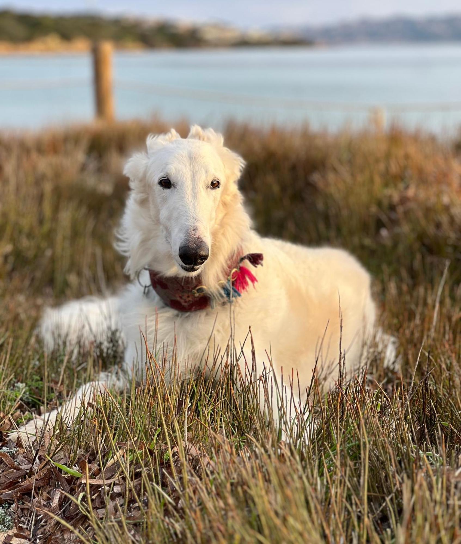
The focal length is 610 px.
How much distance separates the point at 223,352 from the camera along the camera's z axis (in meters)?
3.00

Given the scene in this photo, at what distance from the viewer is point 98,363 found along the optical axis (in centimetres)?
369

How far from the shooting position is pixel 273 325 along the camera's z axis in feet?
10.4

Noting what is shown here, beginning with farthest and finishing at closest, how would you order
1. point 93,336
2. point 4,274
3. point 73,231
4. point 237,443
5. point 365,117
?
point 365,117 → point 73,231 → point 4,274 → point 93,336 → point 237,443

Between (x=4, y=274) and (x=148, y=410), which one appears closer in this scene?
(x=148, y=410)

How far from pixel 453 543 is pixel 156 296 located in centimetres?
192

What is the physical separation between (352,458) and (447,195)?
400 cm

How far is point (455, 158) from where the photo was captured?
739 cm

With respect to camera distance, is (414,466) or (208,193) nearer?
(414,466)

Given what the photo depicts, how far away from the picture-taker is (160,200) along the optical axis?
2943mm

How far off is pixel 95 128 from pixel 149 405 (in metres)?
7.85

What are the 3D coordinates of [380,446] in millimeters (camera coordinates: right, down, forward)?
(566, 660, 2297)

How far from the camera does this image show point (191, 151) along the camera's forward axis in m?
2.93

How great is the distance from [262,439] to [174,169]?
131 cm

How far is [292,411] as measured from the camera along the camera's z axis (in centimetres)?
294

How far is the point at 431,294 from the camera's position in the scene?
14.7ft

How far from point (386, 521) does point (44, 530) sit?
1302mm

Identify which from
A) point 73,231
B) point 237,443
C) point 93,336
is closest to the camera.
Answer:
point 237,443

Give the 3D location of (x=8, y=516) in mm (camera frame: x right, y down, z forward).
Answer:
(-900, 993, 2469)

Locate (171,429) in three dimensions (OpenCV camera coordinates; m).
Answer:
(-0.25, 0.68, 2.63)

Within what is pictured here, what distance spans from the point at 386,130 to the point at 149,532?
7704 mm

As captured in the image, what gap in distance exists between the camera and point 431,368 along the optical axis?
322cm
